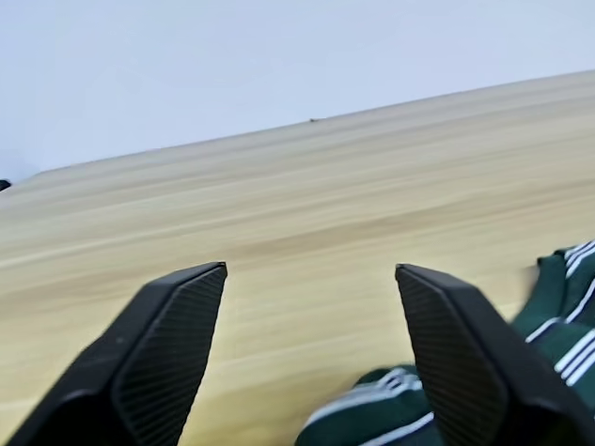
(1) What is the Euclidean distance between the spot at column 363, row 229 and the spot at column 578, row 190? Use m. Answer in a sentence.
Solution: The spot at column 578, row 190 lies at a distance from the spot at column 363, row 229 of about 0.220 m.
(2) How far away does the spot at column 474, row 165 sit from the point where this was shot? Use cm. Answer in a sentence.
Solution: From where the picture was taken, the spot at column 474, row 165 is about 37.2 cm away.
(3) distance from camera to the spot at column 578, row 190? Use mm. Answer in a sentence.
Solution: From the lens, the spot at column 578, row 190 is about 283 mm away.
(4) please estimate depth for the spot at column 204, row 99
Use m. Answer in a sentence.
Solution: The distance from the camera to the spot at column 204, row 99 is 0.691 m.
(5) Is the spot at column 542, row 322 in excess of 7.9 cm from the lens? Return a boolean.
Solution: True
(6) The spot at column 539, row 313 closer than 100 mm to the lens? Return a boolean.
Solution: False
